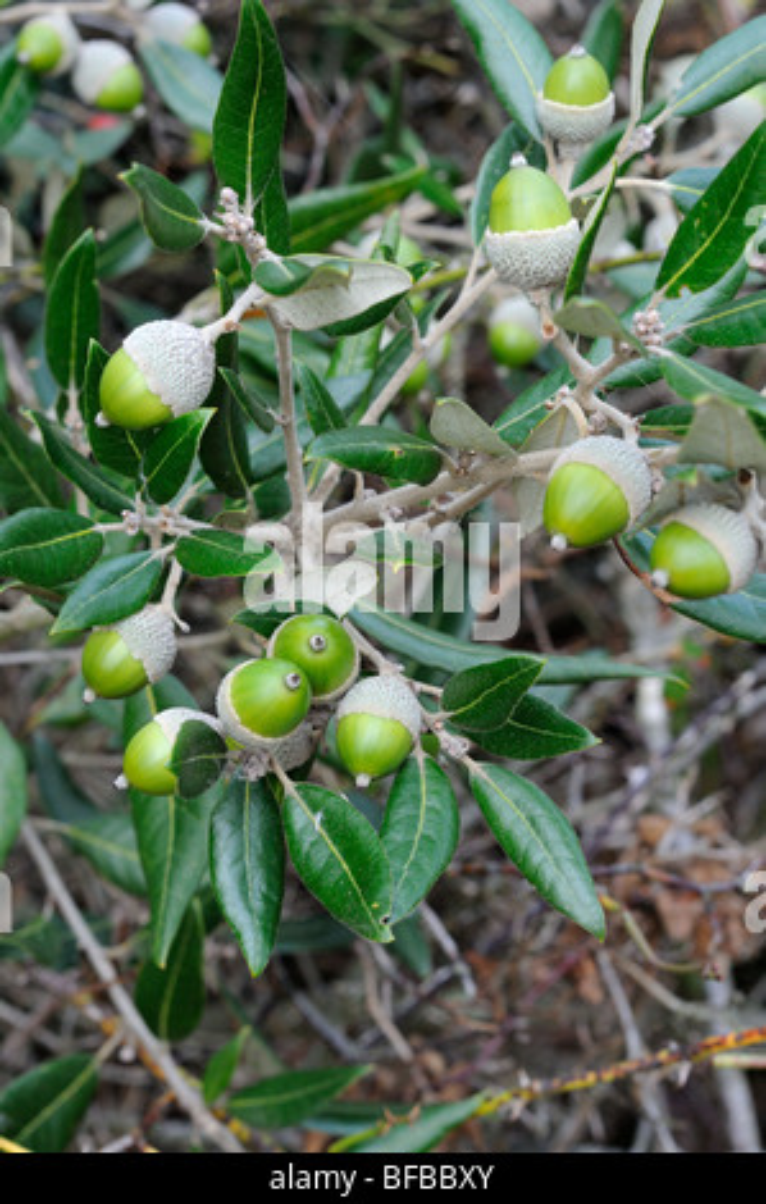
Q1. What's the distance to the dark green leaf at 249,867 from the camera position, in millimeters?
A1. Approximately 298 millimeters.

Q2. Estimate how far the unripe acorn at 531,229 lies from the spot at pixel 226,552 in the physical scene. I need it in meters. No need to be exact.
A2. 0.07 meters or so.

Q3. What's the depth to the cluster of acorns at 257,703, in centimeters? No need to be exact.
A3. 28 centimeters from the camera.

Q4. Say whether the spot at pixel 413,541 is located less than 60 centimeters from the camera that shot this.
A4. yep

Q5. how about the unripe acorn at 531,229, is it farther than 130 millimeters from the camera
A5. yep

